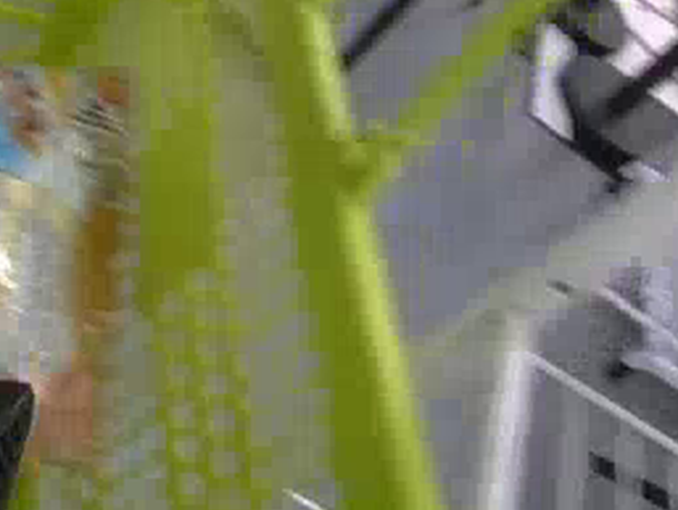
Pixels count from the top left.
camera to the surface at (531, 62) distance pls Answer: That's 2.34 meters.
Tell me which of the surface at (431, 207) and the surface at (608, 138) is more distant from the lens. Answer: The surface at (608, 138) lies farther out.
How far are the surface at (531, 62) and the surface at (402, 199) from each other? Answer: That's roughly 0.70 meters.
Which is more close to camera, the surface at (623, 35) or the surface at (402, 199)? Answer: The surface at (402, 199) sits closer.
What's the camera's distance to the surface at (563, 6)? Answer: Around 2.47 meters.
